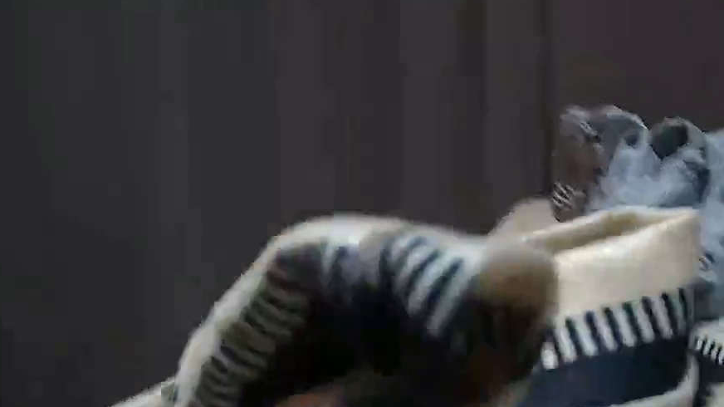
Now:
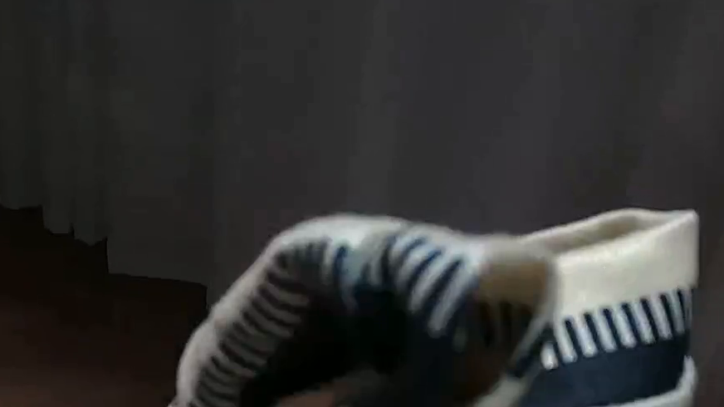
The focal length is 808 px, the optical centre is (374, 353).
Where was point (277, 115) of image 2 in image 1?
[134, 305]
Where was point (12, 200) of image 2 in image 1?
out of view
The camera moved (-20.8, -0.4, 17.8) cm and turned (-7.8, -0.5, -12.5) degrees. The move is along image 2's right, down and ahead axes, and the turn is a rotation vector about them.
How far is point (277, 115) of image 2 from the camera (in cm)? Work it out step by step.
In image 1: (134, 305)
Lens distortion: small
With the camera's turn undone = (134, 305) rotated by (7.8, 0.5, 12.5) degrees = (165, 143)
Parallax in x = 165 - 277 = -112 px
Pixels from centre = 165 - 374 = -209 px
Depth = (focal length * move right - pixels from centre * move ahead) / parallax = (808 * (-20.8) - (-209) * 17.8) / (-112) = (-16806.4 - (-3720.2)) / (-112) = -13086.2 / (-112) = 116.8 cm
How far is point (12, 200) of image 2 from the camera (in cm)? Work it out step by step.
In image 1: out of view, so can't triangulate
Depth ≈ 160.5 cm
